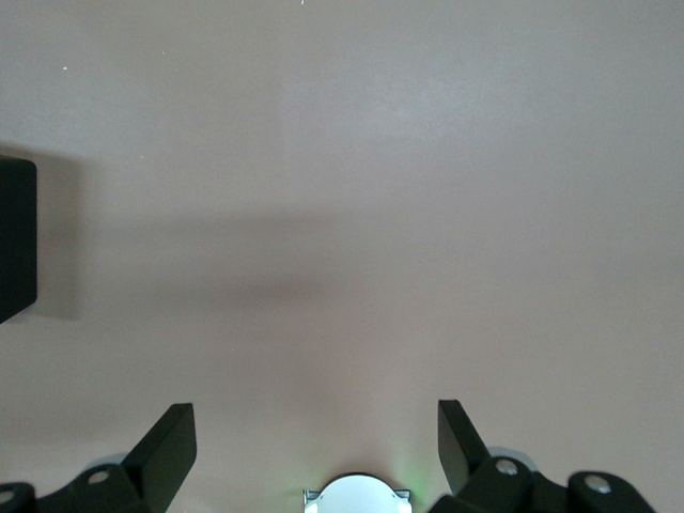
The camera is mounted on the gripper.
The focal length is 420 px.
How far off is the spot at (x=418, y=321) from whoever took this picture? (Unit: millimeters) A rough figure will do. About 648 millimetres from the camera.
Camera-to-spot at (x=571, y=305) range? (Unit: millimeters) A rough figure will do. 637 millimetres or so.
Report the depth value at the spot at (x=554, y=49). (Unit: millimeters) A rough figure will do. About 547 millimetres.
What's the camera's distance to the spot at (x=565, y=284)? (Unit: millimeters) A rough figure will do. About 628 millimetres.
